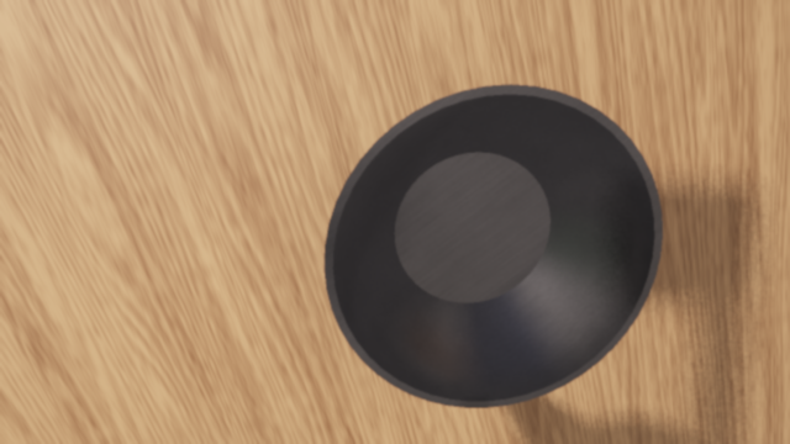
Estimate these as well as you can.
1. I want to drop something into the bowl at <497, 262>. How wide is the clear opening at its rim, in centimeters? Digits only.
10.6
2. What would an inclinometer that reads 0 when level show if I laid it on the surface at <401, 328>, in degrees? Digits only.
53
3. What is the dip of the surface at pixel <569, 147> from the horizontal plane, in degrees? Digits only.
53
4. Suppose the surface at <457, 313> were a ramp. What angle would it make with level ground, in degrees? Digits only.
48
